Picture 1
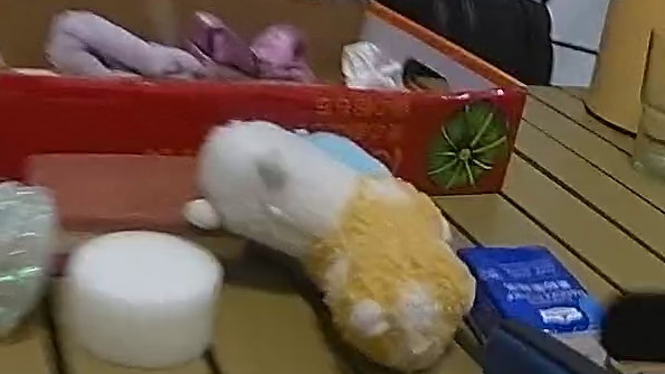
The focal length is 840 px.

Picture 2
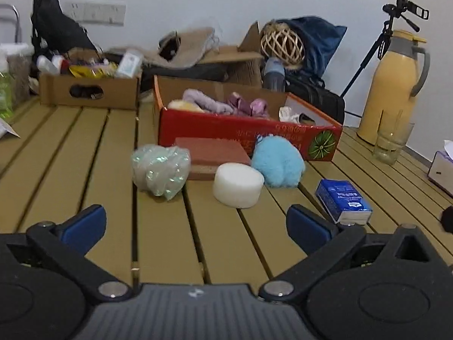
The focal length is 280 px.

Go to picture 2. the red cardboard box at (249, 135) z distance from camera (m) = 0.436
